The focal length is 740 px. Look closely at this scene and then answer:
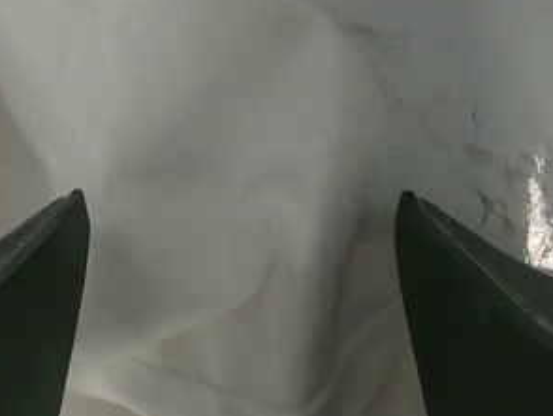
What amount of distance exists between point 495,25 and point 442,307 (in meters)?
0.060

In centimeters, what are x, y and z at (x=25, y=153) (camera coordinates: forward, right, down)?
(16.6, -5.8, -1.3)

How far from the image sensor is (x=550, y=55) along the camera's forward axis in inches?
5.68

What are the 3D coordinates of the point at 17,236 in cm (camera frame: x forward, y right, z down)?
(12.2, -4.3, 0.5)

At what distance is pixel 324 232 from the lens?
0.160 m

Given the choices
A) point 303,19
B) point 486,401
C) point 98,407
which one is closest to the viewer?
point 486,401

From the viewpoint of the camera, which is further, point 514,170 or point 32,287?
point 514,170

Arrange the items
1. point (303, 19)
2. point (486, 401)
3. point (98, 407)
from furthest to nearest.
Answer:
point (98, 407)
point (303, 19)
point (486, 401)

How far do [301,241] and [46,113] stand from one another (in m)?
0.064

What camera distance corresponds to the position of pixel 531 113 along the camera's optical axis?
148 millimetres

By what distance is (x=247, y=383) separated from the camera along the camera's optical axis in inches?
6.72

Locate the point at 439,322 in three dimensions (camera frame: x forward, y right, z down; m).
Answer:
(0.122, 0.026, 0.018)

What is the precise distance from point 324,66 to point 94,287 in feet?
0.239

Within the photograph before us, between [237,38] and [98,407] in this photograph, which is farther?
[98,407]

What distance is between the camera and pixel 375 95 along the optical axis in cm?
15.1

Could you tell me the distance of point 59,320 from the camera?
0.129 meters

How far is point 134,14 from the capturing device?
15.5 centimetres

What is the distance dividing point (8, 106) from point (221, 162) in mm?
51

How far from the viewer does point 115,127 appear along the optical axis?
162mm

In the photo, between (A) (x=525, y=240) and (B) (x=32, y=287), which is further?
(A) (x=525, y=240)

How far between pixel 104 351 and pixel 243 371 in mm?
33

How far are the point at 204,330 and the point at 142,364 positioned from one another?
0.057 ft

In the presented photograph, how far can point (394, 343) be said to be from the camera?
0.164 m
